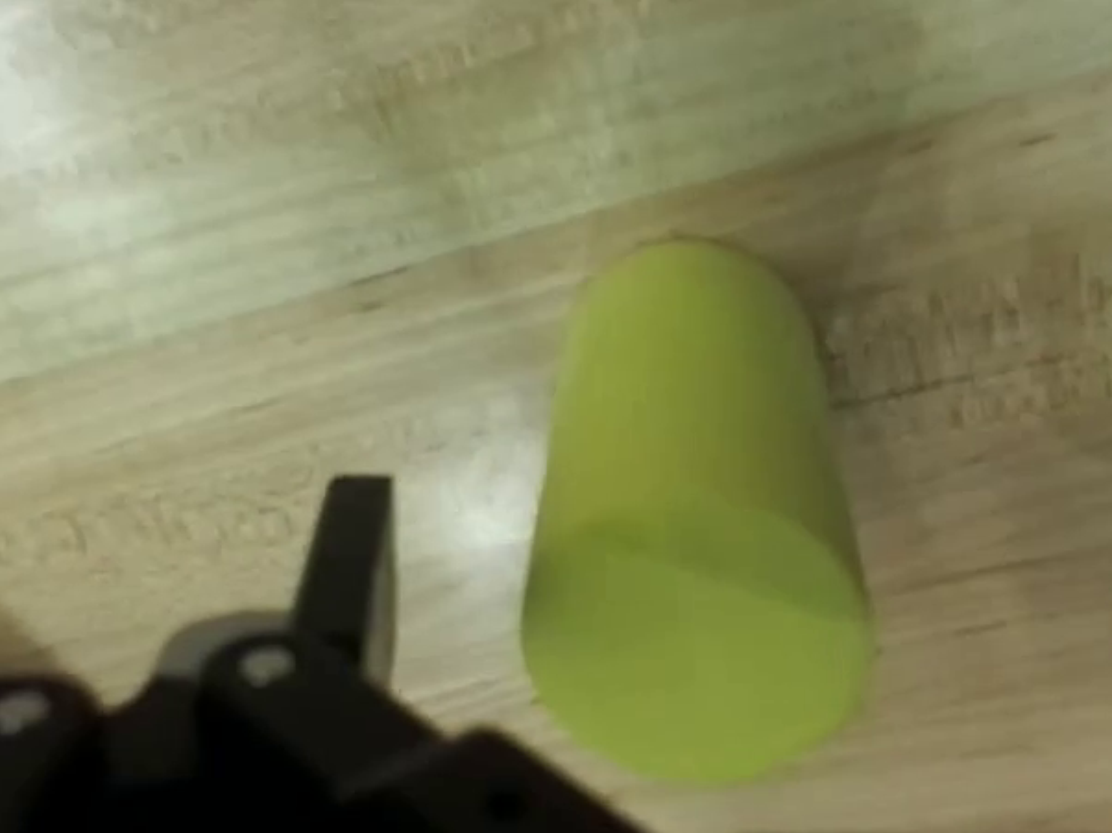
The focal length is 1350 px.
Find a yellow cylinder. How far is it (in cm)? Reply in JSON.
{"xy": [693, 579], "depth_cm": 14.1}
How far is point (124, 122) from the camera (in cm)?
20.6
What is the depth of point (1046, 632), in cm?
22.7
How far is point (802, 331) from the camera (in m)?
0.19
